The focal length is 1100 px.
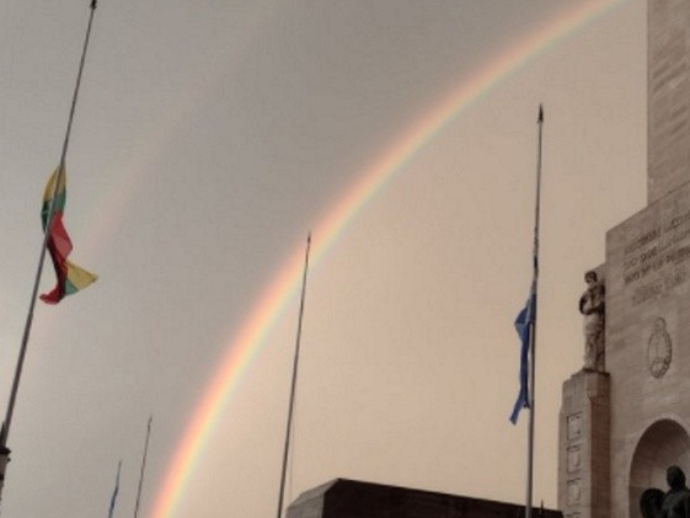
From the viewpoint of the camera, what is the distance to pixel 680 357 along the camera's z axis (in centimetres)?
2984

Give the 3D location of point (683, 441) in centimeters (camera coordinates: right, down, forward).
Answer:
(933, 502, 3025)

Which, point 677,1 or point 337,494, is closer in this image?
point 337,494

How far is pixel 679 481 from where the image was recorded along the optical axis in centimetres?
2947

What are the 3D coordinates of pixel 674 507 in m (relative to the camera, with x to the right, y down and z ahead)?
(8.72, 6.58, 29.02)

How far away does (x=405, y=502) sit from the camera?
2484cm

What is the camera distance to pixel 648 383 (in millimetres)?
31280

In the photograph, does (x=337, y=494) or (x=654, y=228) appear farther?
(x=654, y=228)

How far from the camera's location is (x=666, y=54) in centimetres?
3534

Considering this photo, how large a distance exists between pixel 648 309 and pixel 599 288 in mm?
3198

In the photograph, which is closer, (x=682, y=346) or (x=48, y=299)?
(x=48, y=299)

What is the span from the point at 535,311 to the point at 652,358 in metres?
11.8

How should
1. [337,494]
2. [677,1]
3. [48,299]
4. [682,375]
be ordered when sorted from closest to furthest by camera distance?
[48,299]
[337,494]
[682,375]
[677,1]

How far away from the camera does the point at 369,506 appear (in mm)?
24631

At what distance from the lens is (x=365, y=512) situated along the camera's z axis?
24.5 metres

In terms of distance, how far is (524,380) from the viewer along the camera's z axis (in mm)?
20367

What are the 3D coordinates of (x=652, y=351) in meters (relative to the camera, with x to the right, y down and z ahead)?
(8.75, 2.63, 31.24)

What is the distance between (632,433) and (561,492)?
12.5 ft

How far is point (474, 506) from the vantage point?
82.9ft

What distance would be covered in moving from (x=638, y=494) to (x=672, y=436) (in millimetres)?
1987

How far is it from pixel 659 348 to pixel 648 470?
3.63m

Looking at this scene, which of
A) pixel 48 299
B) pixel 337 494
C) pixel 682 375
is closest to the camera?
pixel 48 299

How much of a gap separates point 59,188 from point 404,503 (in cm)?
1146
